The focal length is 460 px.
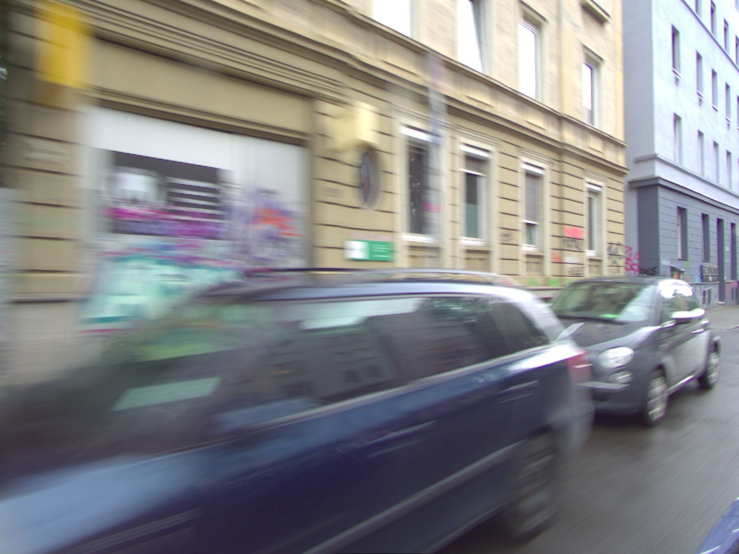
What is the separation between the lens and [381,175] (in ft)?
25.1

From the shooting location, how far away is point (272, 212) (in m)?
6.45

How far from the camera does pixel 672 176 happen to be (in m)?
16.1

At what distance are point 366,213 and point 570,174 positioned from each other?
6830 millimetres

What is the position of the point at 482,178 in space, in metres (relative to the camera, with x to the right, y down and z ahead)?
(2.41, -2.00, 9.63)

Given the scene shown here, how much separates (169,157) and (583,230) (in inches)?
403

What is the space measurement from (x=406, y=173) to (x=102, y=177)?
4.52 m

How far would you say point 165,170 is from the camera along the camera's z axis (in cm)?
557

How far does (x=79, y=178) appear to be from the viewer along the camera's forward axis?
192 inches

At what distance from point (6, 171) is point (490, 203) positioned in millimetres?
7910

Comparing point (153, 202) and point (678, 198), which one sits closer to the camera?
point (153, 202)

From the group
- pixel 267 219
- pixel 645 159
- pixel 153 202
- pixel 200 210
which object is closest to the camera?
pixel 153 202

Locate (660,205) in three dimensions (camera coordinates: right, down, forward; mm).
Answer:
(9991, -2360, 15372)

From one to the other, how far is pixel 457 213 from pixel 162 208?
5.21 meters

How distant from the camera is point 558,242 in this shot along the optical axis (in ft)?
36.5

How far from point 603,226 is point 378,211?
8.55 m

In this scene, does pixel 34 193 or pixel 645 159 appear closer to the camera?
pixel 34 193

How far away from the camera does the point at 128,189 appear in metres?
5.33

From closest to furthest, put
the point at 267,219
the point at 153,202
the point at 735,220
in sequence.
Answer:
the point at 153,202
the point at 267,219
the point at 735,220

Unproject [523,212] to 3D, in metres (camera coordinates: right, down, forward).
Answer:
(3.49, -1.40, 10.21)

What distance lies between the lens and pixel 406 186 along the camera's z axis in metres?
7.80

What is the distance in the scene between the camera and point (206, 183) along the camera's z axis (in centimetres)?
585

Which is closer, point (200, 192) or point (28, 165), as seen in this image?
point (28, 165)
